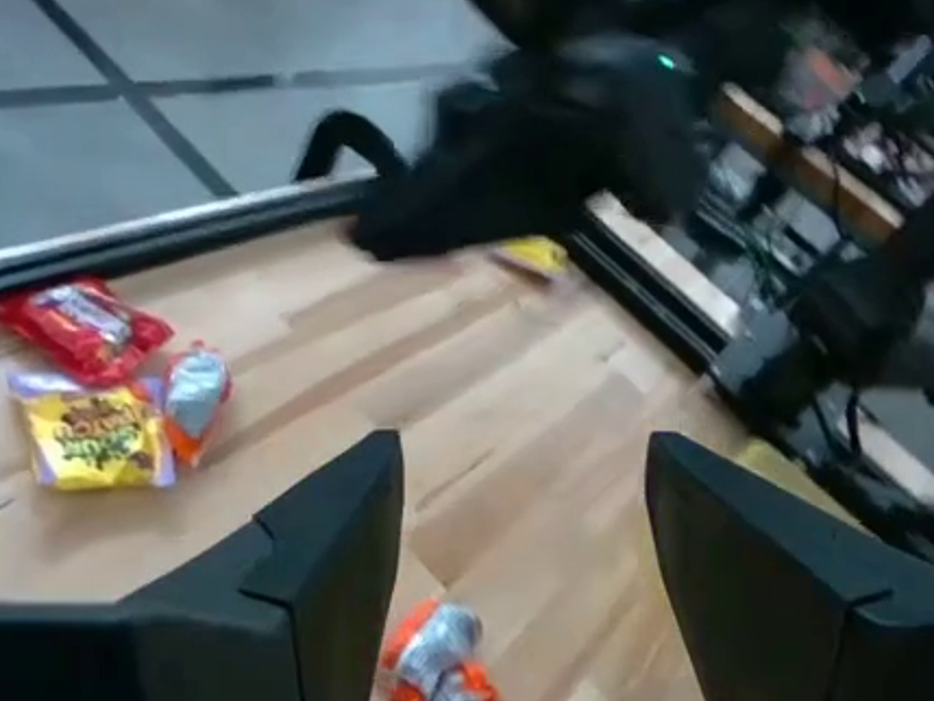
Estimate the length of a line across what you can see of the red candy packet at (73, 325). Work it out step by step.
Real size ≈ 5.3 cm
Endpoints: (50, 358), (106, 283)
Apparent size = √((106 - 50)² + (358 - 283)²) = 94 px
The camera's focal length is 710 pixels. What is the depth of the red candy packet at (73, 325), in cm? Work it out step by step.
Depth = focal length × real size / apparent size = 710 × 5.3 / 94 = 40.0 cm
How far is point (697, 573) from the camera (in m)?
0.09
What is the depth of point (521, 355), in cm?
57.3
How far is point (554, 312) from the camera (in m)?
0.64
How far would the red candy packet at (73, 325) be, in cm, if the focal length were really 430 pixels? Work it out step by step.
Depth = focal length × real size / apparent size = 430 × 5.3 / 94 = 24.2 cm
